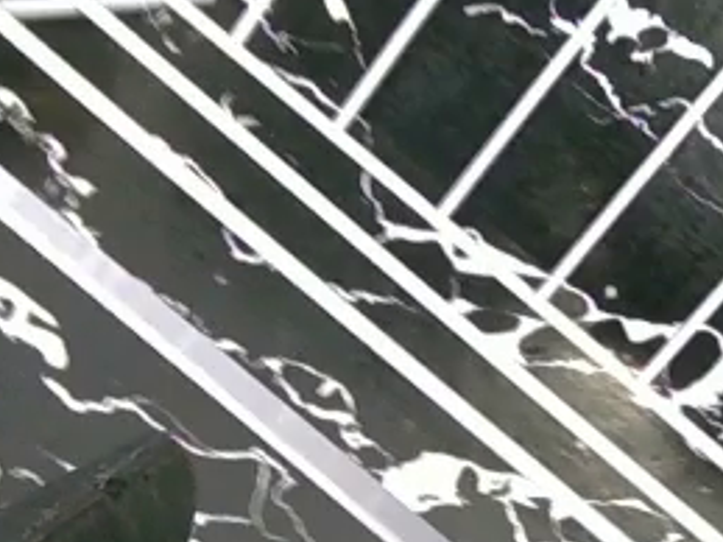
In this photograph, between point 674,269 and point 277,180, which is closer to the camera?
point 674,269

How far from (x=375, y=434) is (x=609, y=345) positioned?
0.066 meters

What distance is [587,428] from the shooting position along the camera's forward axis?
267 millimetres

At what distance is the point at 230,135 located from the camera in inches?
11.22

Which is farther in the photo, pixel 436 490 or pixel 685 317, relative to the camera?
pixel 436 490

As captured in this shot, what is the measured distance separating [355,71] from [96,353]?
0.347 feet

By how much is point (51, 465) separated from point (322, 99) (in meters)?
0.130

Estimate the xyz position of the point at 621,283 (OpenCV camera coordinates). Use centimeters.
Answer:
(6.3, 0.3, 25.9)

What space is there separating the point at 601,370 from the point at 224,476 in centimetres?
10.7

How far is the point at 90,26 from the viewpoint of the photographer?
0.292 metres

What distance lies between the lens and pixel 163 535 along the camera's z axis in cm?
13.9

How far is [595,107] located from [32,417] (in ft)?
0.581

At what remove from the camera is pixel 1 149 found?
1.004 feet

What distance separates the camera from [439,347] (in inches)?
10.85

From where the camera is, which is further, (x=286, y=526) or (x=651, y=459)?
(x=286, y=526)

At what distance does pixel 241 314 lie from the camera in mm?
292

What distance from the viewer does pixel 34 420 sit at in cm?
31.6

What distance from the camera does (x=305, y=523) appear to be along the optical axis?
0.295 m

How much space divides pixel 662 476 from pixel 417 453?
6.3cm

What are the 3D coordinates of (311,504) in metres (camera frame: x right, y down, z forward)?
(-0.013, 0.062, 0.294)

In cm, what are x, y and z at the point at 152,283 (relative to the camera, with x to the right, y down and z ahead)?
(-5.4, 0.4, 29.8)
